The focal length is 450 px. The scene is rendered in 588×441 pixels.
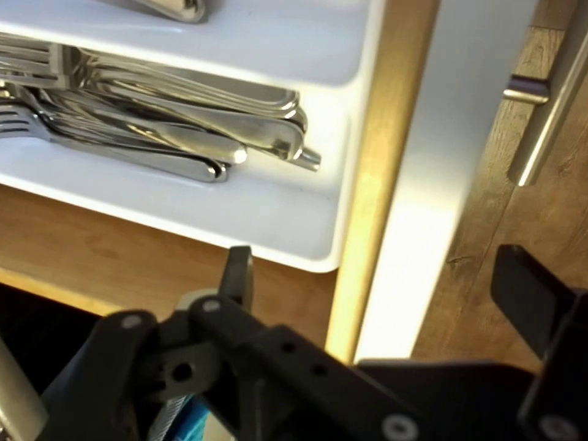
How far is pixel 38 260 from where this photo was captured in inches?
10.79

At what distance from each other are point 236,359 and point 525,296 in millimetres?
96

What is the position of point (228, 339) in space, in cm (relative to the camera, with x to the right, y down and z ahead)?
(-1.5, 2.7, 10.0)

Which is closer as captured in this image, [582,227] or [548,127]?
[548,127]

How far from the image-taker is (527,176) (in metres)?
0.971

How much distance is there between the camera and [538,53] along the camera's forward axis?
847 mm

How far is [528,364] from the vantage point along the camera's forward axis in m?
1.243

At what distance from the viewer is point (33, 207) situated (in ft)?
0.990

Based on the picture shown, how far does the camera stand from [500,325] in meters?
1.205

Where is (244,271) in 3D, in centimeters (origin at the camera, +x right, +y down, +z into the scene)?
(-1.5, 1.5, 13.6)

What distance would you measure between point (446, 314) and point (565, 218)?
0.405 m

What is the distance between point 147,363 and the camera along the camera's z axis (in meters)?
0.104

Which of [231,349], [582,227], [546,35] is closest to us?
[231,349]

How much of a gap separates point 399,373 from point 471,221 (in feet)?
3.461

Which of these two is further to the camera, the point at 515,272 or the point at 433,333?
the point at 433,333

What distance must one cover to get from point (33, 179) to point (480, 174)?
0.934m

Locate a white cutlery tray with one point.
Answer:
(289, 202)

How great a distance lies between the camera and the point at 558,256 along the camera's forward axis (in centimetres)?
104.7
